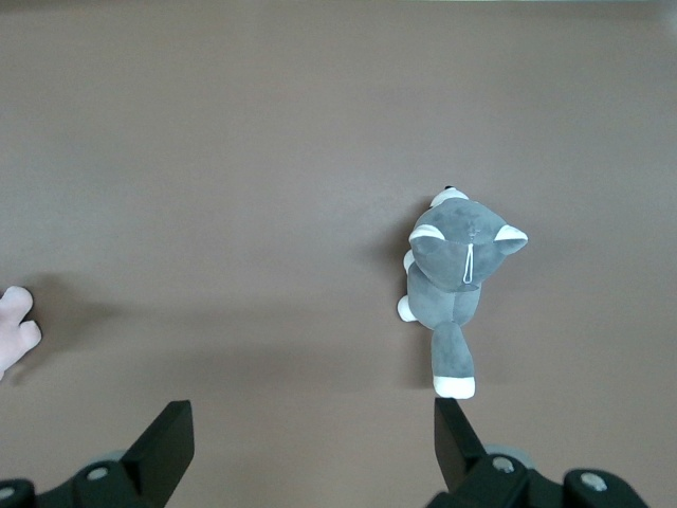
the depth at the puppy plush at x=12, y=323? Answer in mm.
564 millimeters
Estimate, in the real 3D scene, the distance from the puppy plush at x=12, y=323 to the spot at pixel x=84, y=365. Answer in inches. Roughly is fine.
4 inches
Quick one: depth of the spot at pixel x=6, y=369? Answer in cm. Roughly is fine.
61 centimeters
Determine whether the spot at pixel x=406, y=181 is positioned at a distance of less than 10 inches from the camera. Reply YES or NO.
NO
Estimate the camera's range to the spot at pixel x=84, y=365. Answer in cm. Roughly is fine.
61 centimeters
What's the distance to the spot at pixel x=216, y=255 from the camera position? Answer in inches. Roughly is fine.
24 inches
